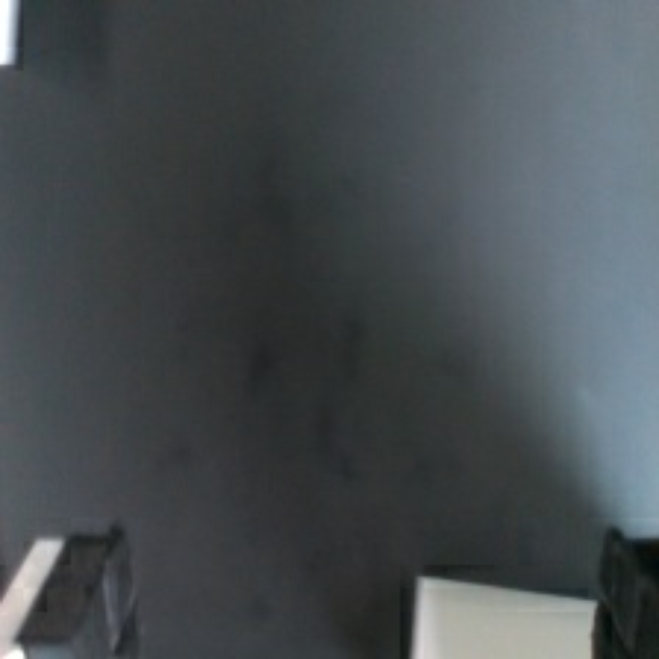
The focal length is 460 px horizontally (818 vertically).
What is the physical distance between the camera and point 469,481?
0.203 metres

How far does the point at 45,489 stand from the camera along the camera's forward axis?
0.205 meters

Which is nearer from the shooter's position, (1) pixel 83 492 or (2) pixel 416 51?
(2) pixel 416 51

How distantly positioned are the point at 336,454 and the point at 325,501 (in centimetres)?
1.4

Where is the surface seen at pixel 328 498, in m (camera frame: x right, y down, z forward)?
(-0.003, 0.043, 0.204)

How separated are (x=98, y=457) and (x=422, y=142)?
156 mm

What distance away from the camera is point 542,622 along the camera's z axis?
21.4cm

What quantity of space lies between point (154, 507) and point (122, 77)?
4.04 inches

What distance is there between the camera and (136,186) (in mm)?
183

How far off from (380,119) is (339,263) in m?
0.036

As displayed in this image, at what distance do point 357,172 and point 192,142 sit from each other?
64mm

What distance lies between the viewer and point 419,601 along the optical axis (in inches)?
8.44

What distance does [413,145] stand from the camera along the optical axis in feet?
0.591

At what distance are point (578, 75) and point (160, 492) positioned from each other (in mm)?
195

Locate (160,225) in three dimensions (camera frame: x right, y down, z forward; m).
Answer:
(-0.069, -0.022, 0.186)

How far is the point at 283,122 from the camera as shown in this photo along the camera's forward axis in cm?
17.9

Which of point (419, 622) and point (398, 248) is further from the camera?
point (419, 622)

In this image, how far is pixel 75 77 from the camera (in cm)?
17.6

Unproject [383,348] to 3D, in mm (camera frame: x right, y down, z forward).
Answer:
(21, 6, 193)

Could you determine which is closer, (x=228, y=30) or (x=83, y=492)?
(x=228, y=30)

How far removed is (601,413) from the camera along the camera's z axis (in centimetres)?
19.8
